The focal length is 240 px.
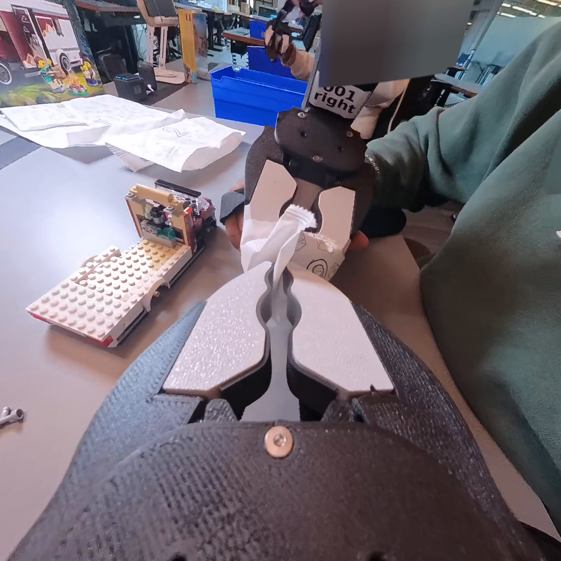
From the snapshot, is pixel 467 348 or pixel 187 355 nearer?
pixel 187 355

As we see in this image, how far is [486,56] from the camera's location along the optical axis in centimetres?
450.2

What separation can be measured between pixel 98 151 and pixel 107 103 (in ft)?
0.69

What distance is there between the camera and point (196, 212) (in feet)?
0.82

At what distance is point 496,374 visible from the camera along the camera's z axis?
0.589 feet

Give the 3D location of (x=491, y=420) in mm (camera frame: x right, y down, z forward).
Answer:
(164, 108, 182)

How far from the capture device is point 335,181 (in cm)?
18.0

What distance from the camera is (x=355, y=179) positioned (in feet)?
0.59

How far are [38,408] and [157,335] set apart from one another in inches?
3.13

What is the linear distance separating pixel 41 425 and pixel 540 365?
0.33m

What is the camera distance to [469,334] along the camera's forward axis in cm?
20.6

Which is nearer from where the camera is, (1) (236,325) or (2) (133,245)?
(1) (236,325)

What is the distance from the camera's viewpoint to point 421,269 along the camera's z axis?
29.1 cm

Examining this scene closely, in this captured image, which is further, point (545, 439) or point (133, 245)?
point (133, 245)

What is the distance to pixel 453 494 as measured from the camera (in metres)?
0.04

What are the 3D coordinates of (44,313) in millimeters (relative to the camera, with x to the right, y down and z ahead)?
(-172, 24, 171)

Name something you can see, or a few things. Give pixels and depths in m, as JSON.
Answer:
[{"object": "blue bin", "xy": [257, 93], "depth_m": 0.598}, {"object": "partly built lego model", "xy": [121, 266], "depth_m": 0.214}, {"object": "green sweatshirt", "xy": [502, 243], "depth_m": 0.200}, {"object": "grey table", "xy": [61, 197], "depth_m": 0.294}]

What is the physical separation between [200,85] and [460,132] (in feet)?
3.30
